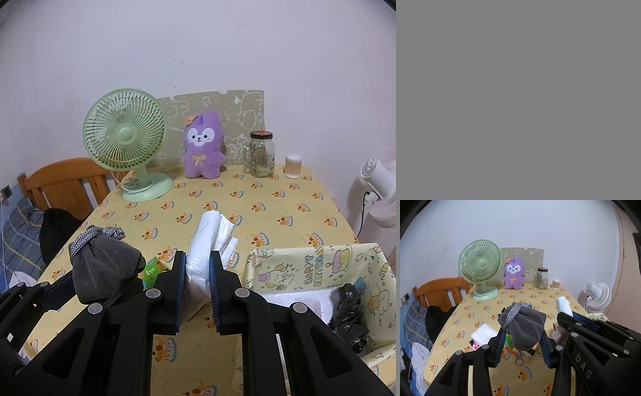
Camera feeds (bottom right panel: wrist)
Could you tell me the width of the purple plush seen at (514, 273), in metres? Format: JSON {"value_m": 0.132}
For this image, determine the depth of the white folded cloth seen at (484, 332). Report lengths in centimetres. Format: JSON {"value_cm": 26.2}
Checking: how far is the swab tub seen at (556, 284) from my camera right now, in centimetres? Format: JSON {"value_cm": 61.0}
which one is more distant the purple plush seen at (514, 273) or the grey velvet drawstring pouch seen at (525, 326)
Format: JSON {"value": "purple plush"}
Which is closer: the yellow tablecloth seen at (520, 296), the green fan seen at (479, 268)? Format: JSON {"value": "green fan"}
